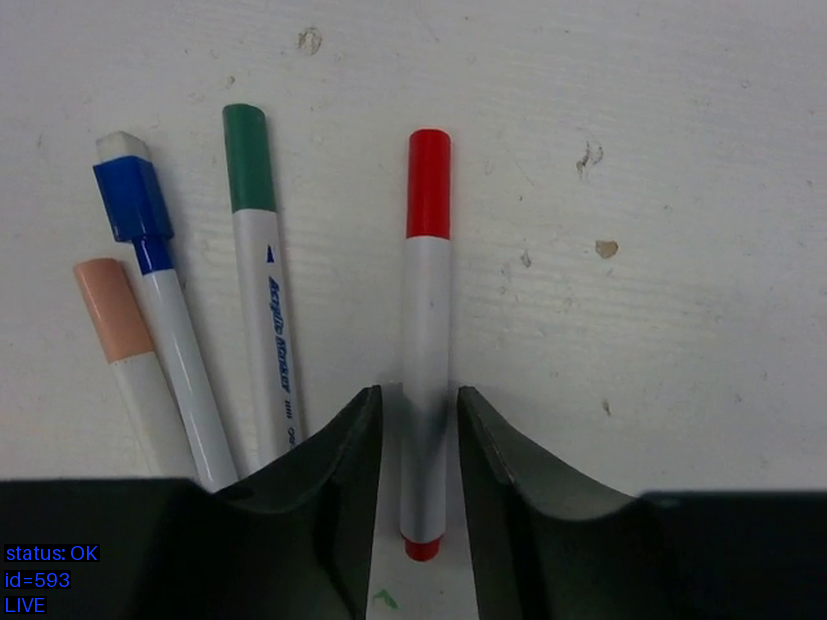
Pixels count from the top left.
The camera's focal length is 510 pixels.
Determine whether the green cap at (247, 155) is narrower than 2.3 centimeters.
yes

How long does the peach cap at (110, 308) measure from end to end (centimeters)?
3.0 centimeters

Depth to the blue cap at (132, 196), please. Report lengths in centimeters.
14.1 centimeters

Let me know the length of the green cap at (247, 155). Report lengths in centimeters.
3.0 centimeters

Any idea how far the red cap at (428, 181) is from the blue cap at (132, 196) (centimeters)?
8.3 centimeters

